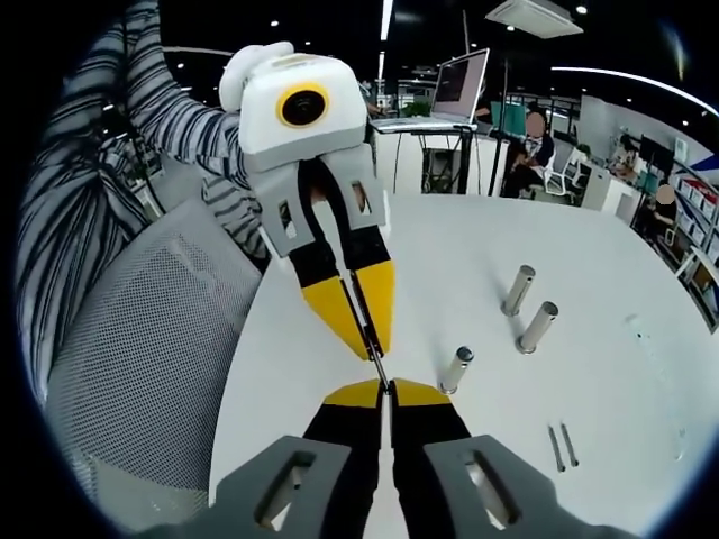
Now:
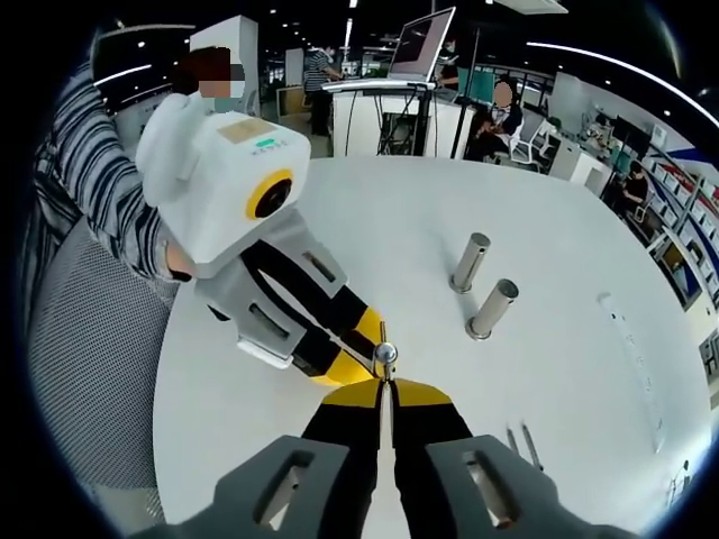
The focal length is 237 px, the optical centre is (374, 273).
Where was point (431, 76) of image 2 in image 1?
[473, 118]
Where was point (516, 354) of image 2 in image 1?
[556, 367]
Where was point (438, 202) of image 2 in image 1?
[486, 238]
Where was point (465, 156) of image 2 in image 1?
[502, 191]
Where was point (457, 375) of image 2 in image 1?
[509, 383]
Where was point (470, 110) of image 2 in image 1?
[504, 143]
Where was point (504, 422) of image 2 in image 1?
[546, 422]
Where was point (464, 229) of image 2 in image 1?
[512, 262]
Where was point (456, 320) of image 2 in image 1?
[507, 338]
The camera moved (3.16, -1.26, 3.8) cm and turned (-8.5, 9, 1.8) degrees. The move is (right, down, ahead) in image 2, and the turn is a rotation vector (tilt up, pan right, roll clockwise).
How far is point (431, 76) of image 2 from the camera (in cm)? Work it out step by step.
Same point in image 1: (473, 118)
Lens distortion: too large to triangulate
Depth by eye ≈ 39.3 cm
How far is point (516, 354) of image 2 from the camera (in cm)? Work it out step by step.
Same point in image 1: (556, 367)
Lens distortion: too large to triangulate
Depth by eye ≈ 18.8 cm
